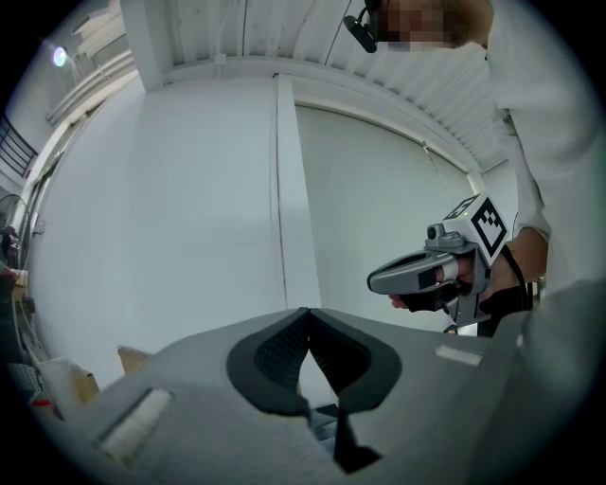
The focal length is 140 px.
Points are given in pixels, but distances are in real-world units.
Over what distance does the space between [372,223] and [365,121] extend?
107.9 centimetres

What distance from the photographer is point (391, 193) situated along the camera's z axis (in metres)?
0.867

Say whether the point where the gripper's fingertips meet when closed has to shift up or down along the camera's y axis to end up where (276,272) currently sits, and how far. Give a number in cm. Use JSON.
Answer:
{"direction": "down", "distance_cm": 3.7}

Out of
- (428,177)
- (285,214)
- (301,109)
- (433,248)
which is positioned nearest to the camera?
(433,248)

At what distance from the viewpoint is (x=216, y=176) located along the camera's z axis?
0.429m

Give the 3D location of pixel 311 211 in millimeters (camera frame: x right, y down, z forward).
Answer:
(32, -142, 694)

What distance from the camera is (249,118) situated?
0.536 meters

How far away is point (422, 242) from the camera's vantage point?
84.1cm

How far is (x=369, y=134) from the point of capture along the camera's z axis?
3.290 ft

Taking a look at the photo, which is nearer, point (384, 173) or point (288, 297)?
point (288, 297)

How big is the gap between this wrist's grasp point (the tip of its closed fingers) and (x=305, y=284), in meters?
0.296

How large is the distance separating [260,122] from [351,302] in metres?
0.947

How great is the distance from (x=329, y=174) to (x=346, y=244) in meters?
0.414

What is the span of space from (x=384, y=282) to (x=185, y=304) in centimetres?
48.0

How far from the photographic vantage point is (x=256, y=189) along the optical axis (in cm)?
45.0

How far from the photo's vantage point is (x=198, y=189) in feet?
1.323

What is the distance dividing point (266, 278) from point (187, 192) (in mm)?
394

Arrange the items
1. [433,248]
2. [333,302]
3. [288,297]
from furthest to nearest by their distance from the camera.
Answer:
[333,302], [288,297], [433,248]

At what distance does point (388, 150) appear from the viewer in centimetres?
101.0

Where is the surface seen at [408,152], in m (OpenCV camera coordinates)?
(1.035, -0.874, 1.107)

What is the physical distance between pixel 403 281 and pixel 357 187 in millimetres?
780

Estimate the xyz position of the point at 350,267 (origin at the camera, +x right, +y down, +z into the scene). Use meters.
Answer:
(0.223, 0.131, 0.665)

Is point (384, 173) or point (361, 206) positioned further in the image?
point (384, 173)

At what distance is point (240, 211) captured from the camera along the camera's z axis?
420 mm

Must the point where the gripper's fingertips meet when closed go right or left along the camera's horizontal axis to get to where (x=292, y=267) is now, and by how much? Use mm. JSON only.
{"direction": "left", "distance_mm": 43}

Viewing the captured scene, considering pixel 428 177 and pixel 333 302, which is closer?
pixel 333 302

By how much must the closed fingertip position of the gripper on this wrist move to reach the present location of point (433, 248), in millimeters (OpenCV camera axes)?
(174, -42, 53)
